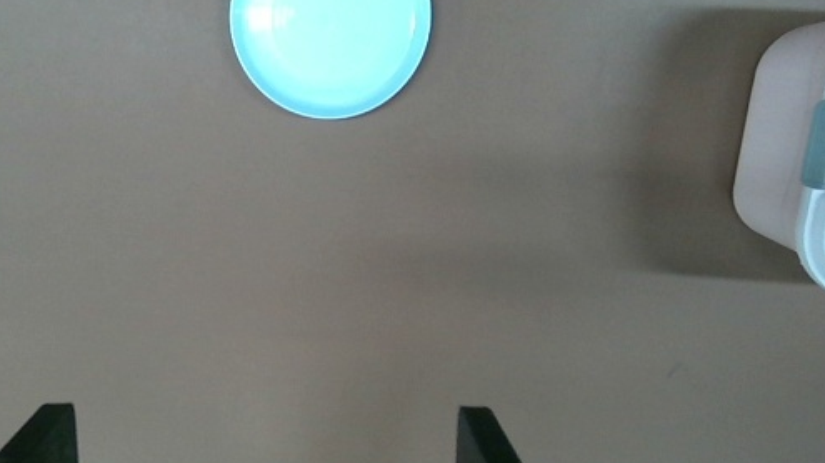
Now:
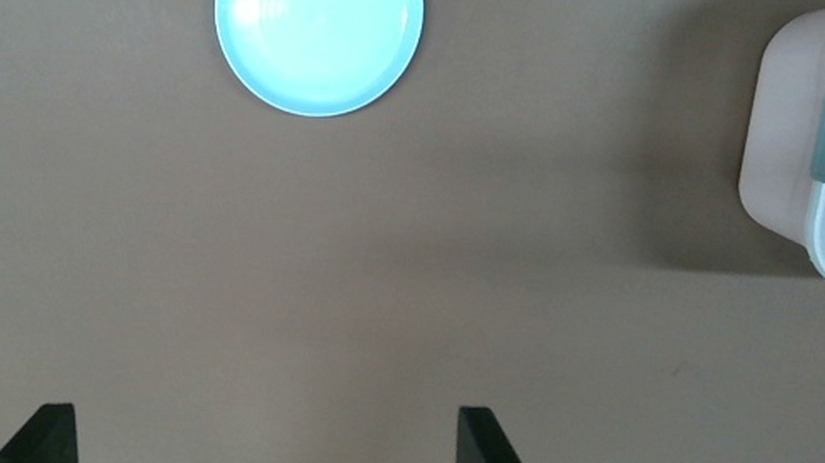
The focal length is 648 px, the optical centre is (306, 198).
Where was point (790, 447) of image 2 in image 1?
[781, 449]
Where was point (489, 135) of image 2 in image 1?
[492, 140]
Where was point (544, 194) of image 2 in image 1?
[544, 197]
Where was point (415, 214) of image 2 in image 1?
[420, 215]
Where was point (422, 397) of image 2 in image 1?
[423, 395]
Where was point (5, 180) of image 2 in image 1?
[21, 176]
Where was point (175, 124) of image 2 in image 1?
[188, 124]
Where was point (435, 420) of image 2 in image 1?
[436, 418]
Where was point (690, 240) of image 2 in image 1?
[686, 245]
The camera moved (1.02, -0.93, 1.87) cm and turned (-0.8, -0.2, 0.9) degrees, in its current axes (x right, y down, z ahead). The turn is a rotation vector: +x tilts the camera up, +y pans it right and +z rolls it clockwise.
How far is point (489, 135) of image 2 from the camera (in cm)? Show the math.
Same point in image 1: (492, 140)
Lens distortion: small
Without the rotation = (492, 140) rotated by (0.8, 0.2, -0.9) degrees = (494, 128)
Shift in y = 128 - 135 = -7 px, too small to triangulate
Depth by eye: about 60.8 cm
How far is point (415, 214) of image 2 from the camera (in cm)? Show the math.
Same point in image 1: (420, 215)
Lens distortion: small
Without the rotation = (420, 215) rotated by (0.8, 0.2, -0.9) degrees = (422, 204)
Shift in y = 204 - 214 = -10 px
Pixels from centre = 204 - 198 = 6 px
Depth = (focal length * move down - pixels from centre * move ahead) / shift = (648 * (-0.93) - 6 * 1.87) / (-10) = (-602.64 - 11.22) / (-10) = -613.86 / (-10) = 61.4 cm
